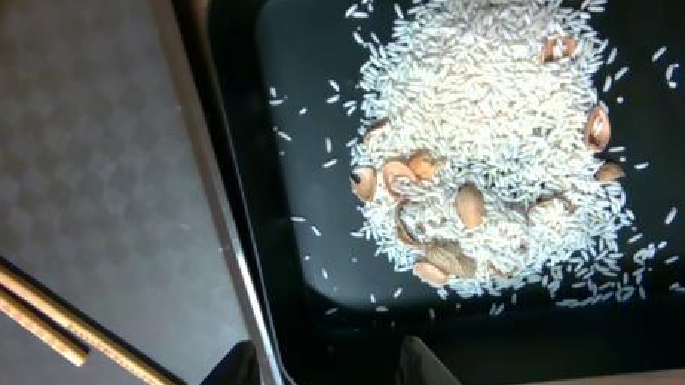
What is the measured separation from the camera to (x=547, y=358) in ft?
0.730

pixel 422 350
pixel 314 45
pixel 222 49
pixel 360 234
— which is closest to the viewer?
pixel 422 350

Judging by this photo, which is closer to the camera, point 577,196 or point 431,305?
point 577,196

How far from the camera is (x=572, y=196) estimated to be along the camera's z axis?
226 mm

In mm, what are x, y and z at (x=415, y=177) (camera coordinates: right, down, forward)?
(33, -7, 221)

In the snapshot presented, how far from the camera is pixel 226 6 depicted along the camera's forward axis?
0.179 metres

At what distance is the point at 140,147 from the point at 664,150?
0.787 ft

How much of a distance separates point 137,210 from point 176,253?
0.095ft

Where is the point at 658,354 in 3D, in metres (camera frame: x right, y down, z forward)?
(0.139, 0.071, 0.216)

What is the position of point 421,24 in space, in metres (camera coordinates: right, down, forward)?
(0.033, -0.071, 0.206)

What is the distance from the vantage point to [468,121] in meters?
0.214

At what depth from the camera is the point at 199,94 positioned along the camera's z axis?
8.48 inches

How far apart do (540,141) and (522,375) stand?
104 millimetres

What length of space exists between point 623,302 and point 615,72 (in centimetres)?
11.2

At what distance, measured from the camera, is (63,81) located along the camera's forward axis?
0.218 meters

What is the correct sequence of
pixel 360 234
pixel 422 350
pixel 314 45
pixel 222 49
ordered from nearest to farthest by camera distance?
pixel 422 350 → pixel 222 49 → pixel 314 45 → pixel 360 234

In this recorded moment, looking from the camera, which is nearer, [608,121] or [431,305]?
[608,121]

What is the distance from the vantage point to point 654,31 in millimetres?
206

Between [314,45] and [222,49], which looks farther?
[314,45]

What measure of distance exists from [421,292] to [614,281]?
94 mm

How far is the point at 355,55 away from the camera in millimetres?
212

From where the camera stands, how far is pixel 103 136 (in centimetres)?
22.5
